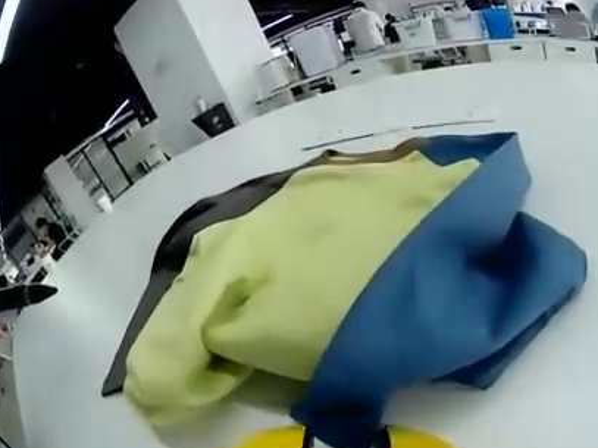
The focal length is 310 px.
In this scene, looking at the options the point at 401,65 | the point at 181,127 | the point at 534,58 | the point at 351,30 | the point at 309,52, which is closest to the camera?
the point at 534,58

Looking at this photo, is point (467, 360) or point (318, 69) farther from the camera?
point (318, 69)

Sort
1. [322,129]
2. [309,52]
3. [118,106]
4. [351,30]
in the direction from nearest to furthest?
1. [322,129]
2. [309,52]
3. [351,30]
4. [118,106]

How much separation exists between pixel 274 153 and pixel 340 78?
194.7cm

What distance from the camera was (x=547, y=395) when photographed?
7.7 centimetres

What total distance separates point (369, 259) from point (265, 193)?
0.247 meters

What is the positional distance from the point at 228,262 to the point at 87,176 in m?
6.245

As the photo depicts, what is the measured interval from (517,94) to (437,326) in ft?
1.590

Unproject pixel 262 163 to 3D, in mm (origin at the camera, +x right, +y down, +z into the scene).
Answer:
(-64, -104, 524)

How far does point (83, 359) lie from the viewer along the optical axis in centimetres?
27.6

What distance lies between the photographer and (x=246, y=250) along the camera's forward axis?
21.5 centimetres

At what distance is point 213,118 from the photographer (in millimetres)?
2541

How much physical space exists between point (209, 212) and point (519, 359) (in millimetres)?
321

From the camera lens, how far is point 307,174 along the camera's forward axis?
339 millimetres

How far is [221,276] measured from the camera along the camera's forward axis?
0.174 meters

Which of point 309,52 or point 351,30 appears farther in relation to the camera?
point 351,30

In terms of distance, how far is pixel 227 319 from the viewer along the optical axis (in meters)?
0.143

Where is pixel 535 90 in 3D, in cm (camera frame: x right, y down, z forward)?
(37.6, -25.2, 37.8)

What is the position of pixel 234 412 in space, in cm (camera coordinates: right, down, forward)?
(-3.7, 9.7, 14.0)

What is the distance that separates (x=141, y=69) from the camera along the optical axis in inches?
110.84

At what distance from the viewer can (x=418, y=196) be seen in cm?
20.7

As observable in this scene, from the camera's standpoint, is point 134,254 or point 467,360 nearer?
point 467,360

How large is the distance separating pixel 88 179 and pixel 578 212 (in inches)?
252.49
